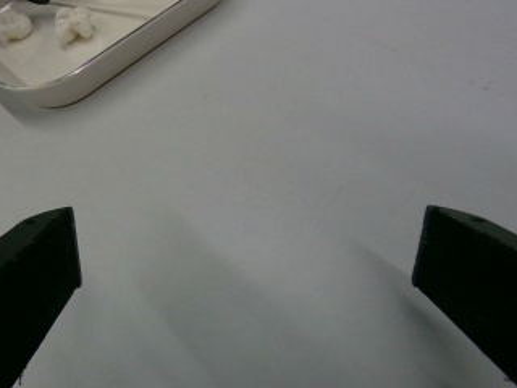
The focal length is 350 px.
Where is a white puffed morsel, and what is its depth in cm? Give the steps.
Position in the image: (73, 18)
Endpoints: (55, 25), (91, 25)
Apparent span = 91 - 55 = 36 px
Real span ≈ 2.0 cm
Depth = focal length * real span / apparent span = 350 * 2.0 / 36 = 19.4 cm
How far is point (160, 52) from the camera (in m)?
0.192
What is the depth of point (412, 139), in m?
0.135
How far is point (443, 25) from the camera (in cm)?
17.0
